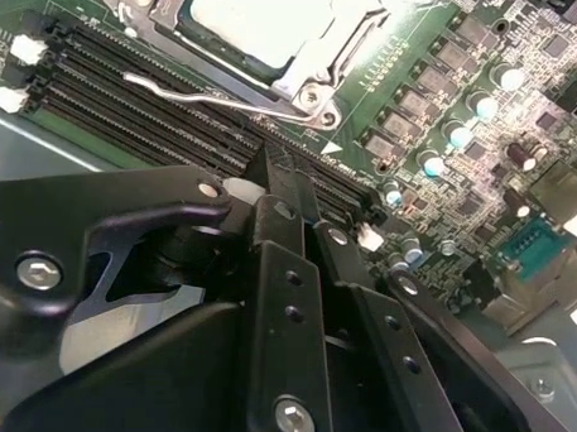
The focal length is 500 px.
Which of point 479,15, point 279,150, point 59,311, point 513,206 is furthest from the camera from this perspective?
point 513,206

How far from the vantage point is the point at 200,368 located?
72mm

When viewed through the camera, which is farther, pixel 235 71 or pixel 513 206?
pixel 513 206

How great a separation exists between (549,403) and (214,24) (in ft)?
0.57

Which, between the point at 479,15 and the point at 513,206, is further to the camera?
the point at 513,206

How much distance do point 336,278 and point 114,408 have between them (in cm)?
5.9

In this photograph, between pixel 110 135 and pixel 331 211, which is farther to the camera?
pixel 331 211

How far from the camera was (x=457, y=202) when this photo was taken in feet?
0.72

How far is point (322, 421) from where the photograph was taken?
0.216ft

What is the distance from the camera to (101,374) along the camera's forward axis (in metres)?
0.06

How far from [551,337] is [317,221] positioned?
0.13 metres

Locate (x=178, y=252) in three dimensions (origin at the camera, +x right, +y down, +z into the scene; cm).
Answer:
(-2.3, 0.8, 10.5)

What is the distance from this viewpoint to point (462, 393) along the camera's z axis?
0.10 m

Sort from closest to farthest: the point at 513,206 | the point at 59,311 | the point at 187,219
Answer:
the point at 59,311, the point at 187,219, the point at 513,206

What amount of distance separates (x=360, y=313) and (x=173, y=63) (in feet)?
0.41

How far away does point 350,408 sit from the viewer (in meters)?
0.08

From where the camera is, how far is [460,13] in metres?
0.18

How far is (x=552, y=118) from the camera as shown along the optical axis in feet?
0.66

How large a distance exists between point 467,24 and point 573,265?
109 millimetres

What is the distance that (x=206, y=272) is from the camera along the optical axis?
0.361ft

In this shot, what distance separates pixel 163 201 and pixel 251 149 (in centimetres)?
10.6

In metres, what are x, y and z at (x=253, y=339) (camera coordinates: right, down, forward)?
(-0.005, 0.018, 0.074)

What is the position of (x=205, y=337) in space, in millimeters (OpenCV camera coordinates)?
(-13, 19, 77)
